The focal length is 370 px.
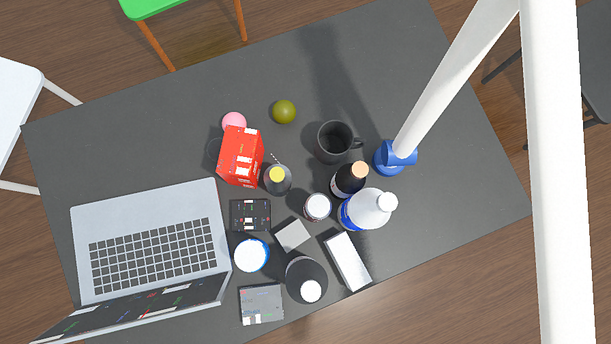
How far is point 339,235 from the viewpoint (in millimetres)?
778

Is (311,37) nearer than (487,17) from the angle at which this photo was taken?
No

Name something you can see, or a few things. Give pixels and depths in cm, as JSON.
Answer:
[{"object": "box", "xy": [348, 261], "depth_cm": 76.9}, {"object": "can", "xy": [317, 207], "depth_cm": 72.2}, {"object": "ball", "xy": [284, 111], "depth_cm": 83.6}]

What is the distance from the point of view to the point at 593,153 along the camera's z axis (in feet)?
5.891

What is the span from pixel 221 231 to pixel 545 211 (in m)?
0.643

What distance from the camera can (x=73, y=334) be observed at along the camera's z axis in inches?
23.72

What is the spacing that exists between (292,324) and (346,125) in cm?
111.2

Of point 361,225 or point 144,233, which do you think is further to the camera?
point 144,233

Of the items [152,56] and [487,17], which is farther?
[152,56]

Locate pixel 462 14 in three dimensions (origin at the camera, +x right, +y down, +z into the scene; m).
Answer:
(0.808, -0.812, 1.896)

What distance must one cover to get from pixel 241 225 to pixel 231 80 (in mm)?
357

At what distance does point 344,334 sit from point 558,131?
1466mm

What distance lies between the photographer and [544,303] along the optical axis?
0.351 meters

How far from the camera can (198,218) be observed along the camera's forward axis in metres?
0.827

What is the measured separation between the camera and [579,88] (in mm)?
327

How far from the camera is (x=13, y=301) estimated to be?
1550 mm

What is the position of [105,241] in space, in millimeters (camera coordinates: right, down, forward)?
(-441, 154, 808)

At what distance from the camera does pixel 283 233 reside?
0.793m
